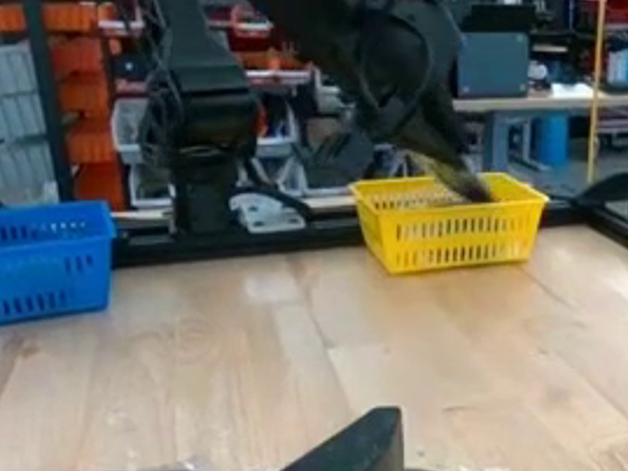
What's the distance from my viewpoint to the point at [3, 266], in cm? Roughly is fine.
56

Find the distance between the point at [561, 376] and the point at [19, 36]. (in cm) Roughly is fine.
245

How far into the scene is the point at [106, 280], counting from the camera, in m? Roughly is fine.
0.58

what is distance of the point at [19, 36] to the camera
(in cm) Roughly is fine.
257

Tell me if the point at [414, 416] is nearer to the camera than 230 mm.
Nope.

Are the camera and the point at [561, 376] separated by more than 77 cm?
Nope.

